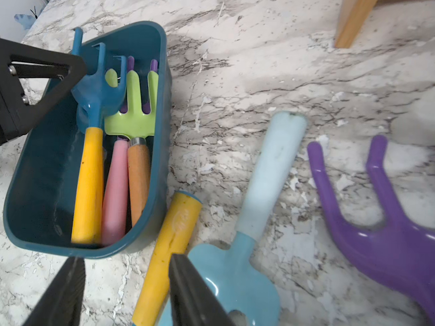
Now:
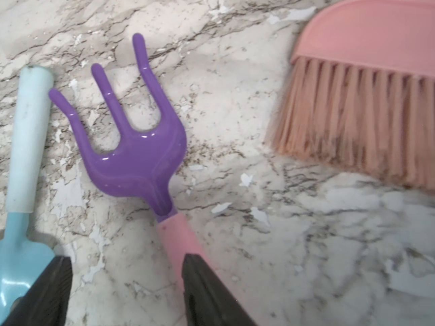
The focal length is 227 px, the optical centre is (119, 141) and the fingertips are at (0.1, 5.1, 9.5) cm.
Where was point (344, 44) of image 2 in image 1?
out of view
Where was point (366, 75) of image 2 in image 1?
out of view
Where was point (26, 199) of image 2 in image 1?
[261, 230]
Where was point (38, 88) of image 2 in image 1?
[296, 135]
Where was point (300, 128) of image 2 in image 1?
out of view
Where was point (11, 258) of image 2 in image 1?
[236, 274]
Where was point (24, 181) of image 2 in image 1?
[264, 214]
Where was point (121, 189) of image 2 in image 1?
[378, 275]
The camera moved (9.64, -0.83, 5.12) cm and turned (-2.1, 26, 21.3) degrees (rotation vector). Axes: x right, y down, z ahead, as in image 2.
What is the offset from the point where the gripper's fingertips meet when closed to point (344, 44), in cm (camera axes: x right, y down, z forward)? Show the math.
Match in image 1: out of view, so can't triangulate
Depth by eye ≈ 14.2 cm
Right of the camera ≈ 14.1 cm
Down from the camera ≈ -5.7 cm
Offset = (right, down, depth) - fingertips = (14.1, -5.7, 14.2) - (0.1, 5.1, 9.5) = (14.0, -10.8, 4.7) cm
Would the fingertips close on that exact spot? no
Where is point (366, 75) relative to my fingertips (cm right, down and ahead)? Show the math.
Match in image 1: out of view, so can't triangulate
Depth by eye ≈ 13.3 cm
Right of the camera ≈ 14.6 cm
Down from the camera ≈ -3.6 cm
Offset = (right, down, depth) - fingertips = (14.6, -3.6, 13.3) - (0.1, 5.1, 9.5) = (14.5, -8.7, 3.8) cm
Would the fingertips close on that exact spot? no
